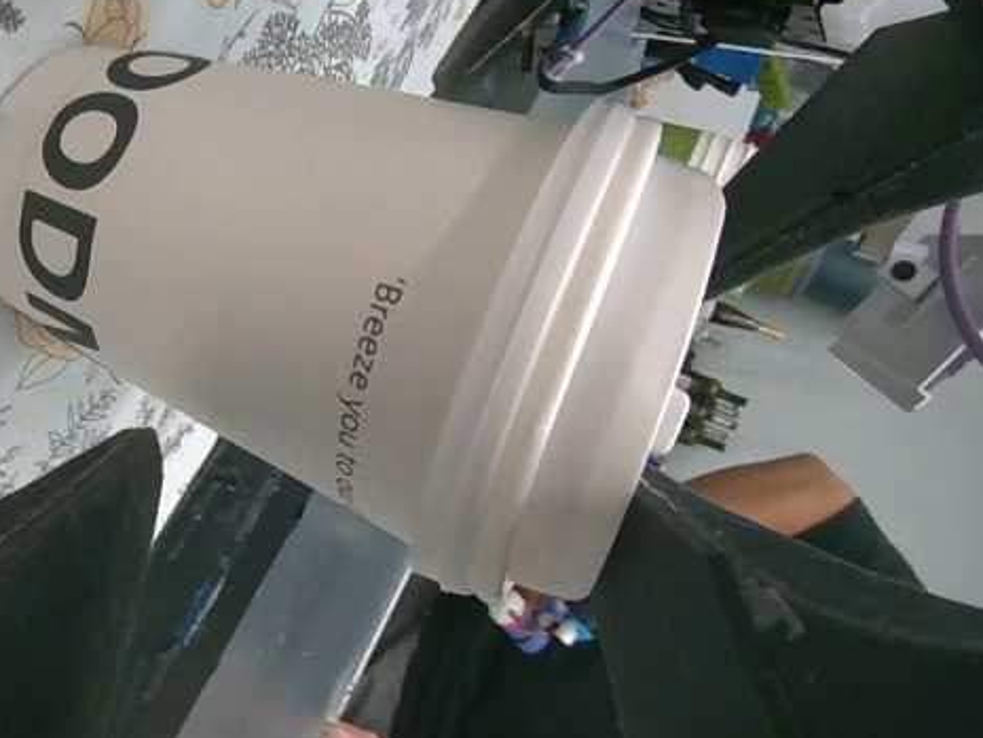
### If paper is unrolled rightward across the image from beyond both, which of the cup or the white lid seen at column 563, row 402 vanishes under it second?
the white lid

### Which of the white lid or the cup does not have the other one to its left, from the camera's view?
the cup

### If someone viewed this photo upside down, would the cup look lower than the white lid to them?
yes

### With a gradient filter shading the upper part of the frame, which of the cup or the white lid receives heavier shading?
the cup

